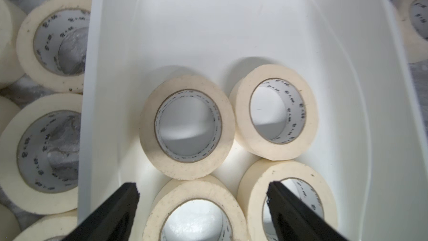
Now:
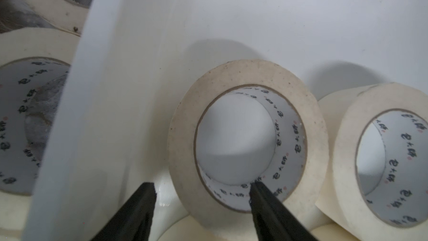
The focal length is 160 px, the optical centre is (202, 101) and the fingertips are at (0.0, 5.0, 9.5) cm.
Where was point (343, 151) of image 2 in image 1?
[241, 111]
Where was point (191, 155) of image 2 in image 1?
[154, 139]
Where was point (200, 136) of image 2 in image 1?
[162, 129]
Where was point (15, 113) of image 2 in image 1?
[41, 152]
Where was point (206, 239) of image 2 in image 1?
[176, 184]
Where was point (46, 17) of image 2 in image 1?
[51, 88]
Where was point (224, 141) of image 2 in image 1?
[182, 128]
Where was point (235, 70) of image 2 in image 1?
[169, 85]
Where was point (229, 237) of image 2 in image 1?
[187, 178]
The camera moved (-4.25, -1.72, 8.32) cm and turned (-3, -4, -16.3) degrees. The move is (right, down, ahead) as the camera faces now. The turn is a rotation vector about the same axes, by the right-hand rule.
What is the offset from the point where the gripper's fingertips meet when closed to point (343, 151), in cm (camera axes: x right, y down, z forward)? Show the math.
In image 1: (241, 111)
Lens distortion: small
Without the rotation = (241, 111) rotated by (3, 4, 16.3) degrees = (249, 115)
Parallax in x = 249 - 343 = -94 px
Pixels from centre = 249 - 202 = 47 px
Depth = (focal length × move right - pixels from centre × move ahead) / parallax = (160 × (-4.25) - 47 × 8.32) / (-94) = (-680 - 391.04) / (-94) = -1071.04 / (-94) = 11.4 cm
Right of the camera ≈ 10.1 cm
Down from the camera ≈ 3.3 cm
From the fingertips = (right, down, depth) - fingertips = (10.1, 3.3, 11.4) - (0.0, 5.0, 9.5) = (10.1, -1.7, 1.9) cm
Would the fingertips close on that exact spot? no
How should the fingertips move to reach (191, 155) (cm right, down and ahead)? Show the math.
In image 1: (154, 139)
Lens distortion: small
Without the rotation = (154, 139) rotated by (3, 4, 16.3) degrees = (159, 117)
Parallax in y = 117 - 155 = -38 px
Pixels from centre = 117 - 101 = 16 px
Depth = (focal length × move down - pixels from centre × move ahead) / parallax = (160 × (-1.72) - 16 × 8.32) / (-38) = (-275.2 - 133.12) / (-38) = -408.32 / (-38) = 10.7 cm
Right of the camera ≈ -0.8 cm
Down from the camera ≈ 3.4 cm
From the fingertips = (right, down, depth) - fingertips = (-0.8, 3.4, 10.7) - (0.0, 5.0, 9.5) = (-0.8, -1.6, 1.2) cm
Would the fingertips close on that exact spot? no
